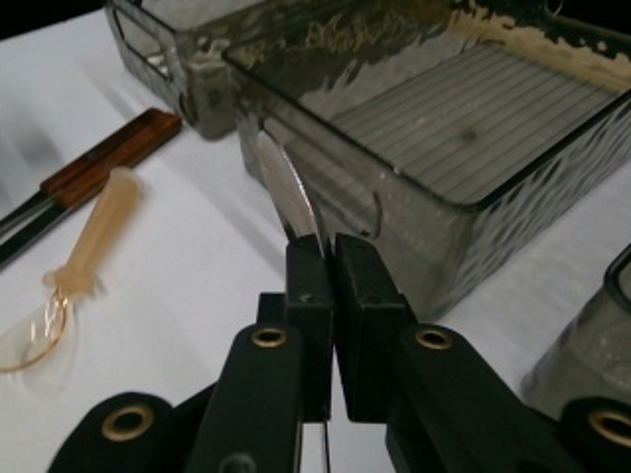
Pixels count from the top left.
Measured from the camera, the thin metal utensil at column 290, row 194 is 112 mm away.
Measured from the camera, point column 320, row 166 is 191 mm away.
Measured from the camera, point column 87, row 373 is 184 mm away.
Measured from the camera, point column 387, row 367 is 76 mm away.
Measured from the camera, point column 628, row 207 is 243 mm away.
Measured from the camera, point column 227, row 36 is 247 mm away.
